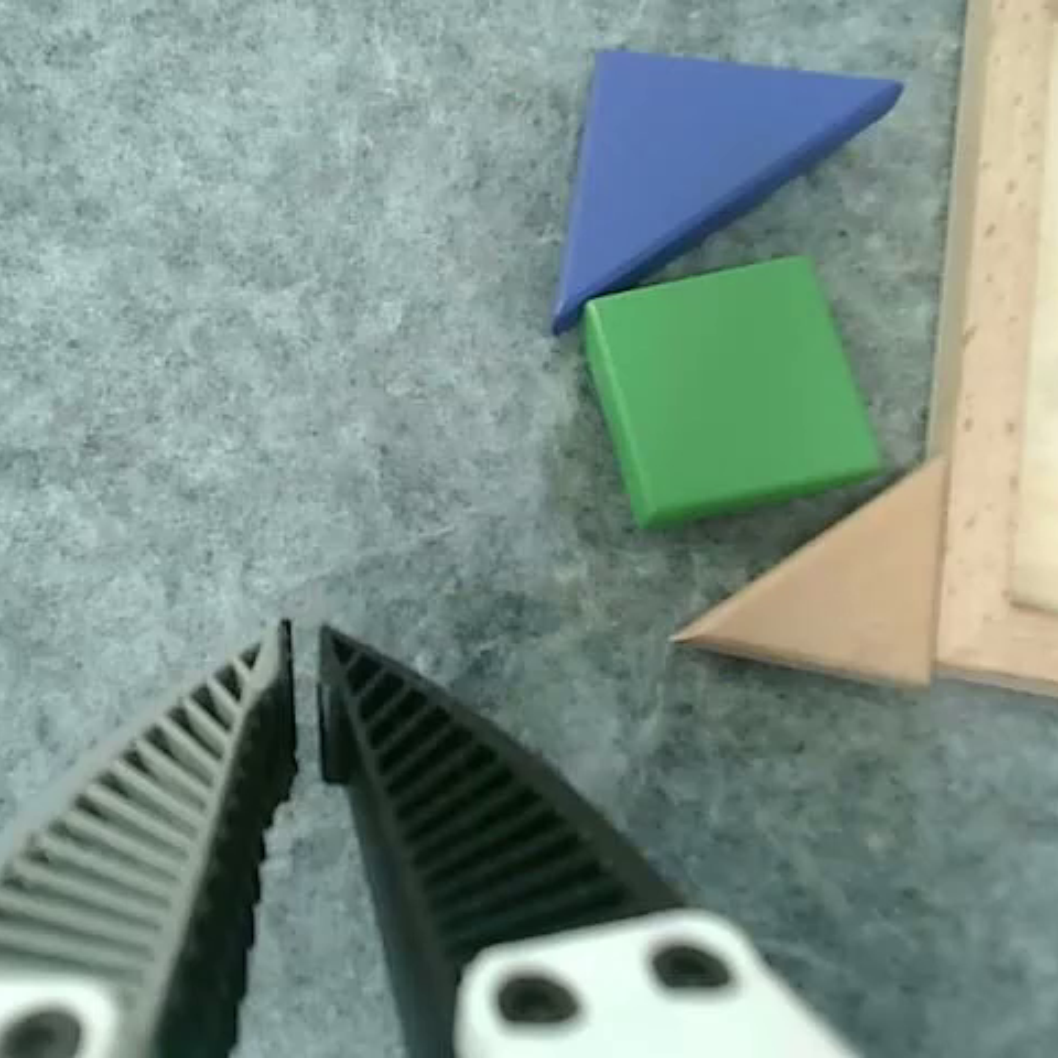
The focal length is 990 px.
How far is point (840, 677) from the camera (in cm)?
14.6
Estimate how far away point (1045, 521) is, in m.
0.15
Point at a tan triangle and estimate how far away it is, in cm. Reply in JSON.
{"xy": [843, 602], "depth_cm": 13.9}
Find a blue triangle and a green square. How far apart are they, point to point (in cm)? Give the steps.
Blue triangle: pixel (688, 155), depth ≈ 15.5 cm
Green square: pixel (732, 391), depth ≈ 14.6 cm
Difference across the image ≈ 3.8 cm
Depth difference = 15.5 - 14.6 = 0.9 cm
Straight-line distance = sqrt(difference across the image^2 + depth difference^2) = sqrt(3.8^2 + 0.9^2) = 3.9 cm
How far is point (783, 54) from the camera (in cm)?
16.9
